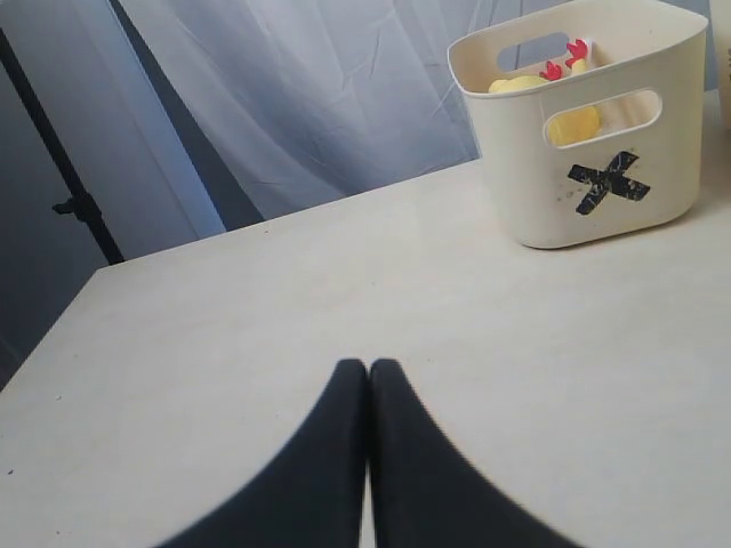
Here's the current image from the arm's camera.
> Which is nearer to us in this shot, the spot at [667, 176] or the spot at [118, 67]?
The spot at [667, 176].
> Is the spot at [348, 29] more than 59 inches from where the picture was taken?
No.
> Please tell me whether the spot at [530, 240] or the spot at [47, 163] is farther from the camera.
The spot at [47, 163].
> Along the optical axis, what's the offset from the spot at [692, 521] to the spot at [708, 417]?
Roughly 1.6 inches.
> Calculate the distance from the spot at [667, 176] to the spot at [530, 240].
Roughly 4.3 inches.
